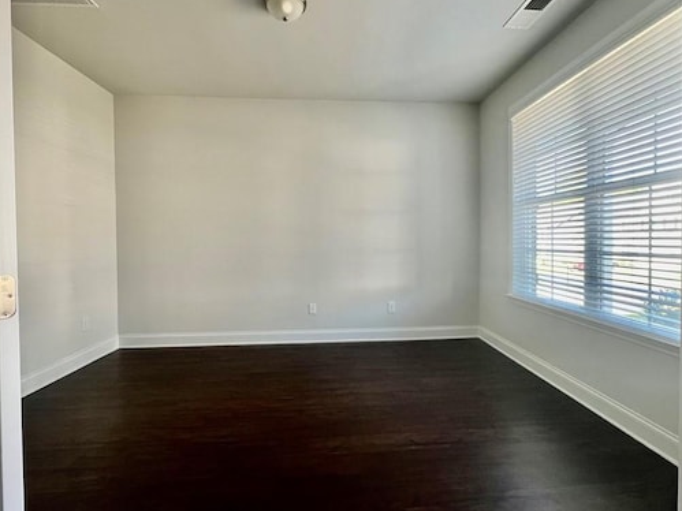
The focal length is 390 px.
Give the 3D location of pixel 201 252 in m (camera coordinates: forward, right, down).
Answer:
(4.28, -1.50, -0.04)

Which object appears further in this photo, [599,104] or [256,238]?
[256,238]

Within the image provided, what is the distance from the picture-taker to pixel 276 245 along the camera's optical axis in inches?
170

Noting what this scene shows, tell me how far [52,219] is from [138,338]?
5.06ft

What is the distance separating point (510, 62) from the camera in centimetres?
322

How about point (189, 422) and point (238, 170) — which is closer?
point (189, 422)

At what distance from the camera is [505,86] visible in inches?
145

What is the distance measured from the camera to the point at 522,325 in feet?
11.5

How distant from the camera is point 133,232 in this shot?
4.21 m

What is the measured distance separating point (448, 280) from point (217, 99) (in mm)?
3227

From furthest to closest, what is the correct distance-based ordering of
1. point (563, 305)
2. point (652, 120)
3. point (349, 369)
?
point (349, 369), point (563, 305), point (652, 120)

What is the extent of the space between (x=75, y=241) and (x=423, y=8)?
3417mm

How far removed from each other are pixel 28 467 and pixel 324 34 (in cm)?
316

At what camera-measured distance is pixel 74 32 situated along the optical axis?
9.41 feet

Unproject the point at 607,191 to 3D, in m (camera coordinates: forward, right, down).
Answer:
(2.41, 1.72, -0.41)

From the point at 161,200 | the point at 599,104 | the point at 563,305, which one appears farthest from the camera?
the point at 161,200

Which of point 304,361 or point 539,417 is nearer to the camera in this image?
point 539,417

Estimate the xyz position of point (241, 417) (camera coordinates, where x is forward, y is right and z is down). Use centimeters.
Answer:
(259, -65, 106)

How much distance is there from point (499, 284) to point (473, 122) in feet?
6.13

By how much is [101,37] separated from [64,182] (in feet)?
4.08

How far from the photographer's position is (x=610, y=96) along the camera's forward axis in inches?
92.5

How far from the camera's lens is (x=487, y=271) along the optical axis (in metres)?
4.21

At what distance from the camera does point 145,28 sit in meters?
2.78
